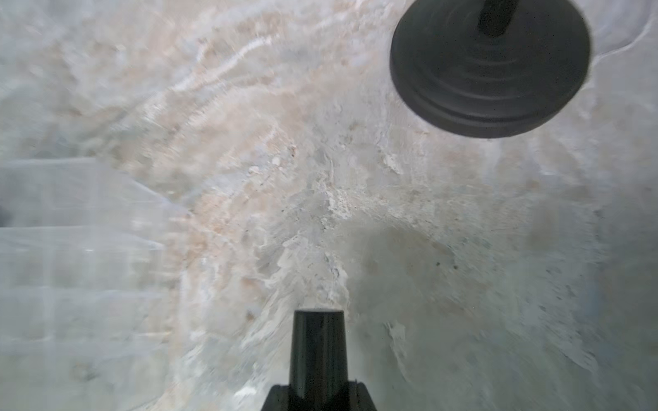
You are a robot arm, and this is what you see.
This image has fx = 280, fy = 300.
- Relative to the camera, is the spot at (x=360, y=393) farther off than the spot at (x=576, y=183)? Reply YES or NO.
- NO
- How far back from the lens is the spot at (x=623, y=1)?
- Judging by eye, the spot at (x=623, y=1) is 15.3 cm from the camera.
- How far away does the spot at (x=40, y=186) sit from the point where this was shot?
- The z-distance from the camera to the spot at (x=40, y=186) is 18.1 cm.
- Give me the direct distance from the spot at (x=623, y=1) to the spot at (x=360, y=393).
- distance from the spot at (x=623, y=1) to the spot at (x=360, y=393) is roughly 22.5 cm
- For this image, determine the depth of the spot at (x=464, y=6).
- Measured from the camera, the spot at (x=464, y=6) is 16.2 cm away.
- I need to know if the spot at (x=362, y=37) is closer than 40 cm to the camera. Reply YES or NO.
- YES
- How far do you reckon the spot at (x=40, y=186) is from the spot at (x=576, y=183)?
- As the crow flies, the spot at (x=40, y=186) to the spot at (x=576, y=183) is 32.2 cm.
- Say how far the spot at (x=362, y=37) is from the spot at (x=464, y=6).
- The distance of the spot at (x=362, y=37) from the spot at (x=464, y=6) is about 6.0 cm.
